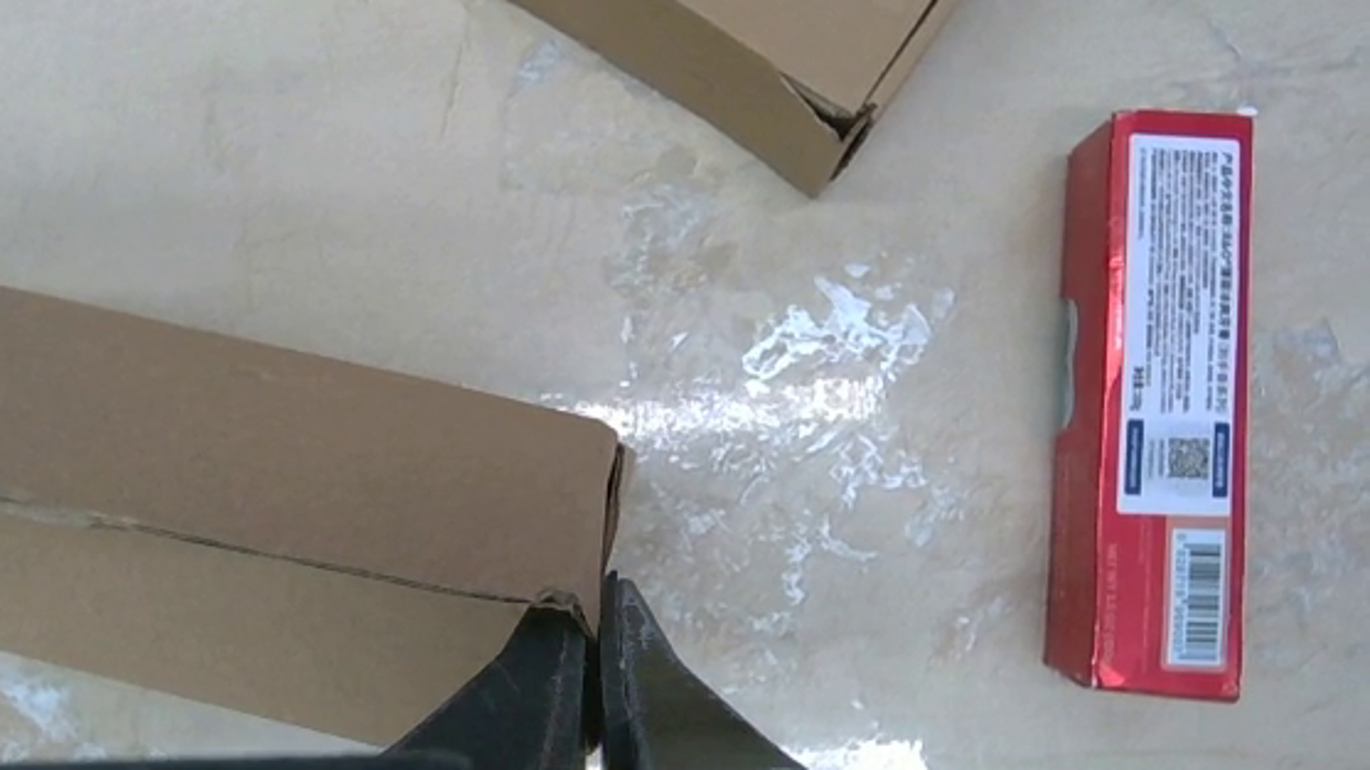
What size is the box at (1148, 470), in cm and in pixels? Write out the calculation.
Real size ≈ 18.4 cm
Edge pixels: (1142, 692), (1158, 112)
Size in pixels = √((1158 - 1142)² + (692 - 112)²) = 580 px
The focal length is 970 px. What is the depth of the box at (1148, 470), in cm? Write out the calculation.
Distance from the camera = focal length × real size / size in pixels = 970 × 18.4 / 580 = 30.8 cm
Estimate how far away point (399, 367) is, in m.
0.350
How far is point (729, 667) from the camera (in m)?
0.347
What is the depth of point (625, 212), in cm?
35.0
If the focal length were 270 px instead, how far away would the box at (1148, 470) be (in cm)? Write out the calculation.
Distance from the camera = focal length × real size / size in pixels = 270 × 18.4 / 580 = 8.6 cm
